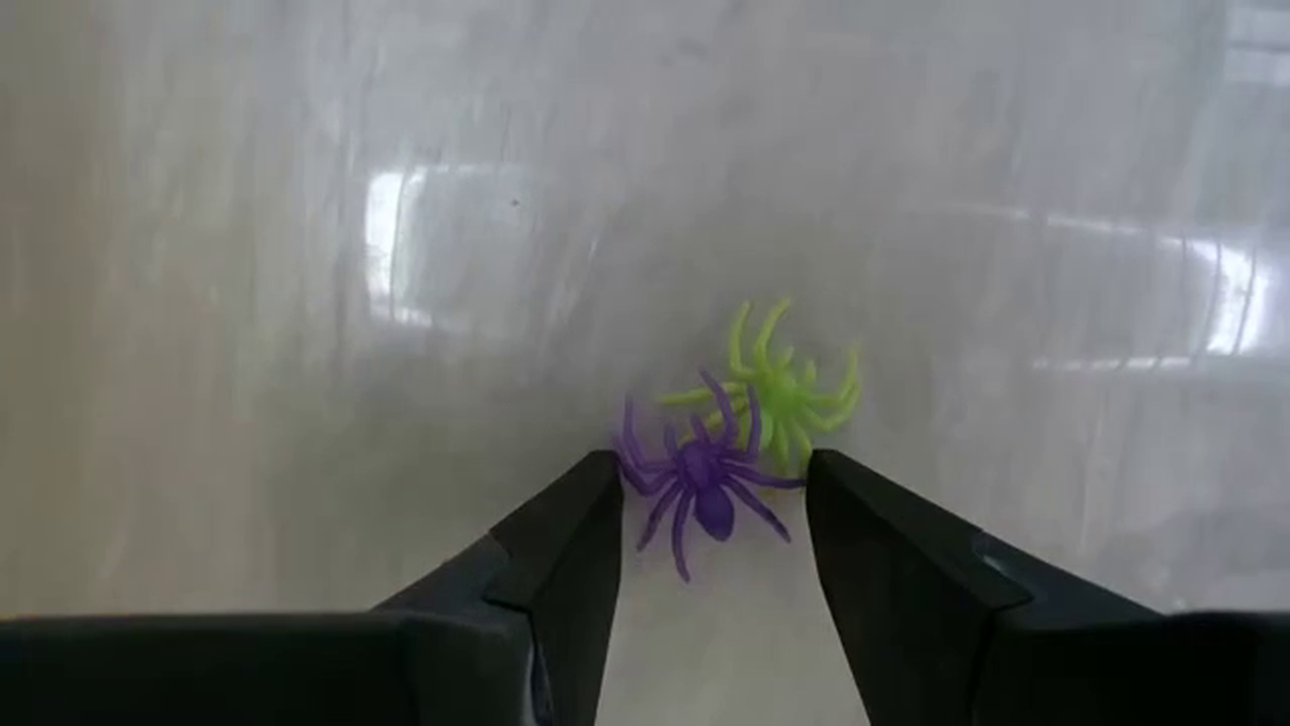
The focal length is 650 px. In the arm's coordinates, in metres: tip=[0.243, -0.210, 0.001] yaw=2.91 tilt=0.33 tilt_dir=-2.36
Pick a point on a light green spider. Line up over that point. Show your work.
Light green spider: at (781, 384)
Going straight down, the gripper lands at: (711, 482)
Offset right in the image ≈ 0.010 m
Offset up in the image ≈ 0.017 m
Image right, in the arm's axes = (cos(yaw), sin(yaw)) = (cos(2.91), sin(2.91)) = (-0.973, 0.230)
Image up, in the arm's axes = (-sin(yaw), cos(yaw)) = (-0.230, -0.973)
Move = offset right · image right + offset up · image up = 0.010 · (-0.973, 0.230) + 0.017 · (-0.230, -0.973) = (-0.014, -0.014) m
Goal = tip + move = (0.243, -0.210) + (-0.014, -0.014) = (0.229, -0.224) m
Length of the move = √((-0.014)² + (-0.014)²) = 0.01980 m
Lined up before moving (within 0.02 m)? 0.01980 < 0.02, so yes
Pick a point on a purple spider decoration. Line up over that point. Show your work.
Purple spider decoration: at (696, 468)
Going straight down, the gripper lands at: (711, 482)
Offset right in the image ≈ -0.004 m
Offset up in the image ≈ 0.003 m
Image right, in the arm's axes = (cos(yaw), sin(yaw)) = (cos(2.91), sin(2.91)) = (-0.973, 0.230)
Image up, in the arm's axes = (-sin(yaw), cos(yaw)) = (-0.230, -0.973)
Move = offset right · image right + offset up · image up = -0.004 · (-0.973, 0.230) + 0.003 · (-0.230, -0.973) = (0.003, -0.004) m
Goal = tip + move = (0.243, -0.210) + (0.003, -0.004) = (0.246, -0.214) m
Length of the move = √(0.003² + (-0.004)²) = 0.005 m
Lined up before moving (within 0.02 m)? 0.005 < 0.02, so yes
